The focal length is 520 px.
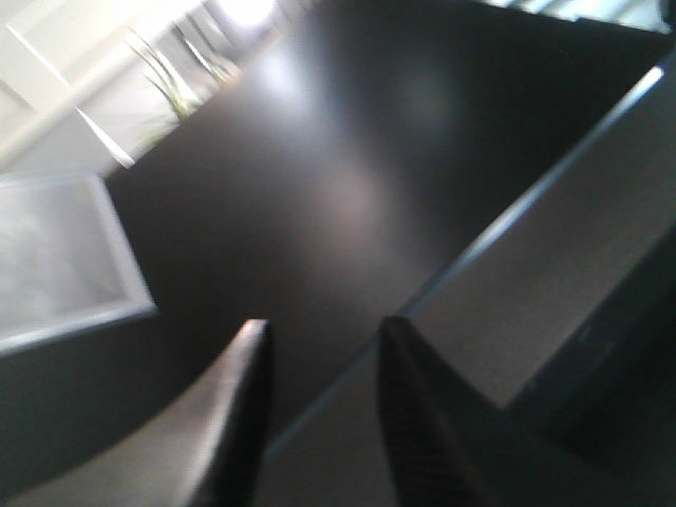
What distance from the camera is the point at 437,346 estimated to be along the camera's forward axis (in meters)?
0.484

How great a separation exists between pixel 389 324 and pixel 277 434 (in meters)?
0.337

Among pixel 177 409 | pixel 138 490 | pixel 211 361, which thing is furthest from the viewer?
pixel 211 361

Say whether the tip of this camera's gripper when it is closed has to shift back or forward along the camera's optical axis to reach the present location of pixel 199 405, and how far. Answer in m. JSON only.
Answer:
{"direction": "back", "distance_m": 0.040}

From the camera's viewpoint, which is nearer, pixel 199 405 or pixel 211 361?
pixel 199 405

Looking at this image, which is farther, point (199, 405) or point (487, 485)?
point (199, 405)

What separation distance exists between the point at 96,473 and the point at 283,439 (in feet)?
1.226

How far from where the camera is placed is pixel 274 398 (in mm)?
410

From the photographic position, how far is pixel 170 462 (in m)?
0.065

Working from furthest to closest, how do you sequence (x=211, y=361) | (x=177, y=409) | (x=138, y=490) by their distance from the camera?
1. (x=211, y=361)
2. (x=177, y=409)
3. (x=138, y=490)

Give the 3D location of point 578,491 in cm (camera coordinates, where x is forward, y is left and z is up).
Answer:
(5.8, -2.8, -2.9)

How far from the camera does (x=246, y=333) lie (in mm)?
107

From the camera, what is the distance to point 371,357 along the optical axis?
1.384 ft

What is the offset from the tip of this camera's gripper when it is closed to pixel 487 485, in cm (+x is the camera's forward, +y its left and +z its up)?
(-6.1, -1.8, 0.1)

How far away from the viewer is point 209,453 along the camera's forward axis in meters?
0.067

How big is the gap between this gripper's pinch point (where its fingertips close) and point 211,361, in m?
0.411

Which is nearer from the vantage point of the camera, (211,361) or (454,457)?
(454,457)

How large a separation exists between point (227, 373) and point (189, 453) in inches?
0.94

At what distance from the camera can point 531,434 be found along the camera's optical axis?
0.073 meters

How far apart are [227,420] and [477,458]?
0.035 meters

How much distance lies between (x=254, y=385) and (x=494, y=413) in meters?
0.039

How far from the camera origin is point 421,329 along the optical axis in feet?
1.644

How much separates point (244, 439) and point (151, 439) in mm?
14

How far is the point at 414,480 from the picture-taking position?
0.084 m

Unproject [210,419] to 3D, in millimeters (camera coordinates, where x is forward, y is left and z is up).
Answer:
(76, 17, -28)

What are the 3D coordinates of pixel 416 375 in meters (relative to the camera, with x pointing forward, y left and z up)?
(0.090, -0.016, -0.025)
